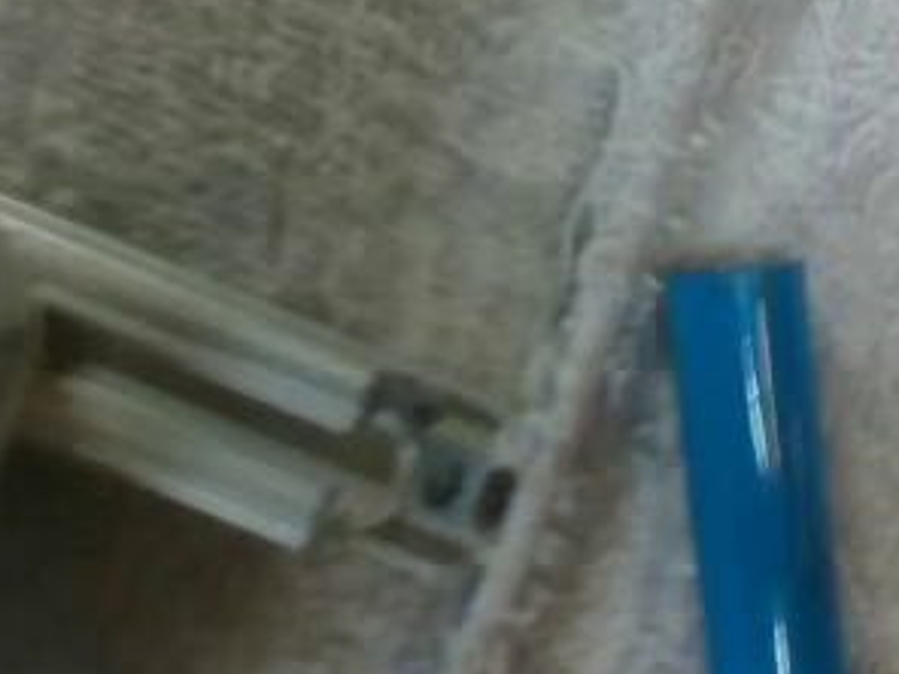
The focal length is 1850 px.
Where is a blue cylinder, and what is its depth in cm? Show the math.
Pixel: (757, 514)
Endpoints: (690, 530), (826, 516)
Apparent size = √((826 - 690)² + (530 - 516)²) = 137 px
Physical size ≈ 1.7 cm
Distance = focal length · physical size / apparent size = 1850 · 1.7 / 137 = 23.0 cm
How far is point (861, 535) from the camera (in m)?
0.24
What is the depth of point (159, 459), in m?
0.23
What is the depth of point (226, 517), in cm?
22.8
